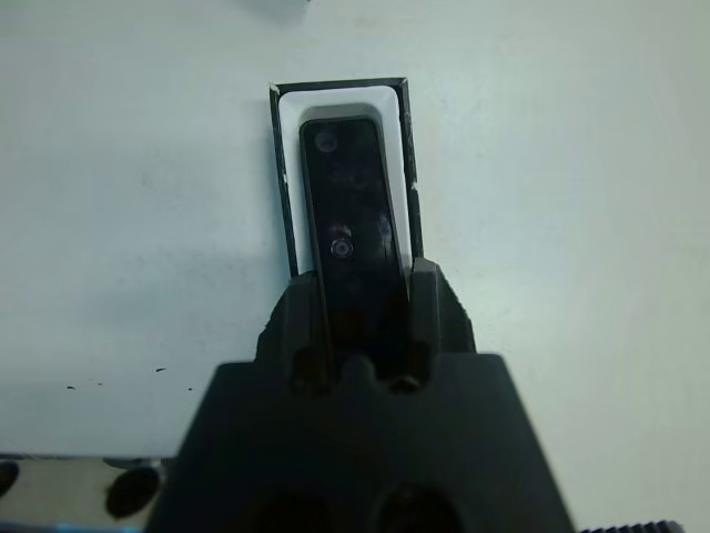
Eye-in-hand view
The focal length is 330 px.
- real distance the surface at <308, 136> to the box at <286, 151>: 10 mm
- the box at <286, 151> z distance from camera: 115 mm
- 3D distance between the surface at <478, 94> and the surface at <653, 247>: 109 mm
- depth to the surface at <653, 247>: 153 mm
- depth of the surface at <183, 166>: 132 mm
- estimated 3D distance, the surface at <183, 166> to the surface at <346, 185>: 71 mm
